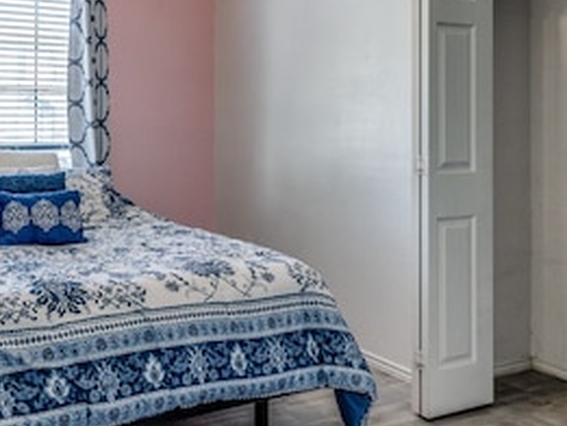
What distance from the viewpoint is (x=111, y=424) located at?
197 cm

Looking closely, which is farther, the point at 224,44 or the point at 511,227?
the point at 224,44

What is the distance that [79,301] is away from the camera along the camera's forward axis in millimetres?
1983

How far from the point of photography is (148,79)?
433cm

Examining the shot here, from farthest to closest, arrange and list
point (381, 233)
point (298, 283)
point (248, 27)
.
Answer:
point (248, 27) → point (381, 233) → point (298, 283)

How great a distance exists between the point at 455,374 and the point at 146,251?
139 cm

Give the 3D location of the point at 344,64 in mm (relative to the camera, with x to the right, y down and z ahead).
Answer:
(303, -791, 3663)

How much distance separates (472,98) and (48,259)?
1882 mm

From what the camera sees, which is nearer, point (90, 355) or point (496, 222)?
point (90, 355)

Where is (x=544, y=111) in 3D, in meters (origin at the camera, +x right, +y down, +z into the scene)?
(1.23, -0.51, 3.63)

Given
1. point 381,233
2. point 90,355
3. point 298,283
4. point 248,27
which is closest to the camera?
point 90,355

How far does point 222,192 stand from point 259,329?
243 centimetres

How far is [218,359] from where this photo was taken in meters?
2.20

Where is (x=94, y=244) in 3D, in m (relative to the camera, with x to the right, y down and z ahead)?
(-0.79, 0.13, 2.78)

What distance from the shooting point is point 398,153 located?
341 centimetres

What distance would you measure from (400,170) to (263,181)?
111 cm

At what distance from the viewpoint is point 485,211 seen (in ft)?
10.4

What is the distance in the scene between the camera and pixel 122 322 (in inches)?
79.8

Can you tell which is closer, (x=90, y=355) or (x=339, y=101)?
(x=90, y=355)

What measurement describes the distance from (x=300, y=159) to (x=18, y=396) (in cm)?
247

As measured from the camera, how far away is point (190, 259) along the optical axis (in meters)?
2.39

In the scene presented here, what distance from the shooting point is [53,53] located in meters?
4.00

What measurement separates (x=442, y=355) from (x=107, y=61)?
2503 mm
